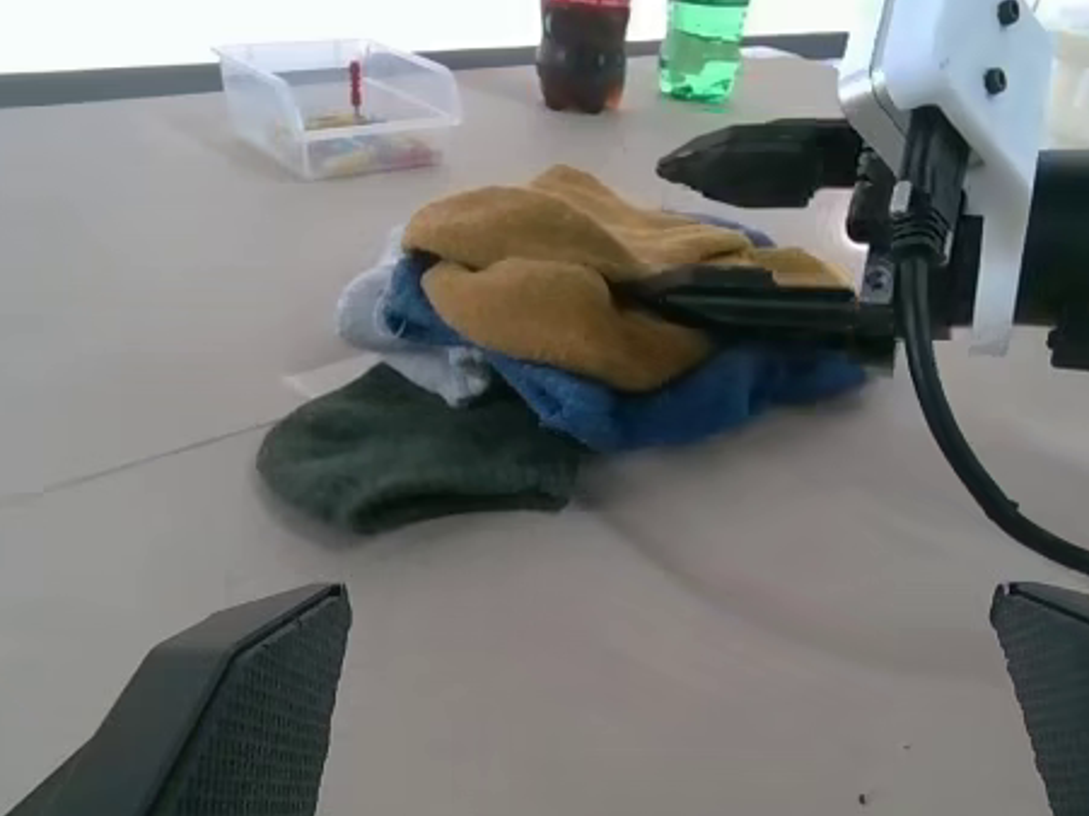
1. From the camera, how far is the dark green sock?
Estimated at 0.298 metres.
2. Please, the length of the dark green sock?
I'd put the dark green sock at 0.091 metres.
